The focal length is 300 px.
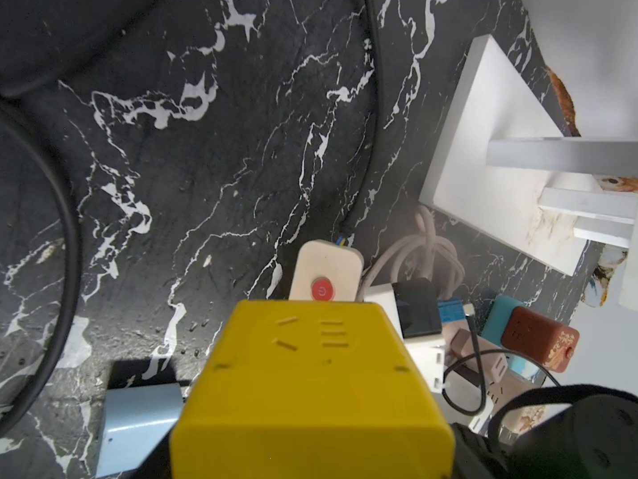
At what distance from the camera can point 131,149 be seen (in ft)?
0.527

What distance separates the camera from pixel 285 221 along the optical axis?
22.3 centimetres

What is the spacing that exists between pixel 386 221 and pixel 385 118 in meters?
0.083

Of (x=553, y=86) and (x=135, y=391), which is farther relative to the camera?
(x=553, y=86)

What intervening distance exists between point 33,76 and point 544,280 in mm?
668

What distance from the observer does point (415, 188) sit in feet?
0.951

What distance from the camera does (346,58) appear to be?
21.8 centimetres

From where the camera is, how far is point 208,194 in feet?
0.618

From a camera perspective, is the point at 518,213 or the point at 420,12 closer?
the point at 420,12

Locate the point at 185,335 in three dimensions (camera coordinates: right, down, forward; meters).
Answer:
(-0.092, 0.061, 0.202)

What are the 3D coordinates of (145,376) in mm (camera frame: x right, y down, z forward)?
(-115, 85, 194)

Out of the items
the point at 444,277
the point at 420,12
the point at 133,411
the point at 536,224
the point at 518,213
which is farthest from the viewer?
the point at 536,224

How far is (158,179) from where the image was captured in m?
0.171

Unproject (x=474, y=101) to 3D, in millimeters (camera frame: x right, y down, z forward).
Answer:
(144, -120, 283)

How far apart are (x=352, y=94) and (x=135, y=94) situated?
0.144 m

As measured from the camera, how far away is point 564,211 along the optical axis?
0.390 m

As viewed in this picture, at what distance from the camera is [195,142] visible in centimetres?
17.7

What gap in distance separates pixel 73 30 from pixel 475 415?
1.342ft

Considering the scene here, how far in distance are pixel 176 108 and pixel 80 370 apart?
0.154m

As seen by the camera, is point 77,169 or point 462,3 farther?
point 462,3

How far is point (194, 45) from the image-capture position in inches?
6.53

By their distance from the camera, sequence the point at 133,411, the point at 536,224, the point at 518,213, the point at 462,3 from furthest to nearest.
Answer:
the point at 536,224 > the point at 518,213 > the point at 462,3 > the point at 133,411

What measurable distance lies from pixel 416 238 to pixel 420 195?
0.132 ft
